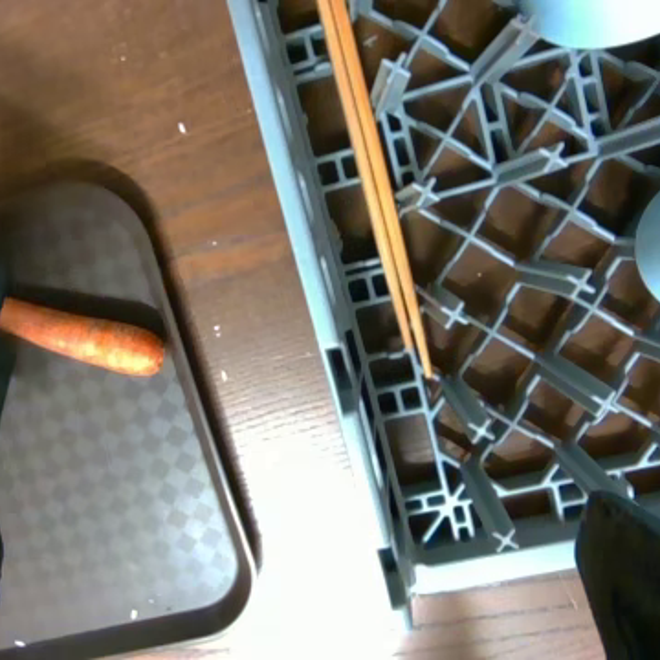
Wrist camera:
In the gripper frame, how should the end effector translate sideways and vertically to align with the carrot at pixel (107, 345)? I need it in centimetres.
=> It's 10.0 centimetres to the left and 8.3 centimetres down in the gripper's frame.
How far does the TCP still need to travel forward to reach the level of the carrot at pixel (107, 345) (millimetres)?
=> The carrot at pixel (107, 345): 240 millimetres.
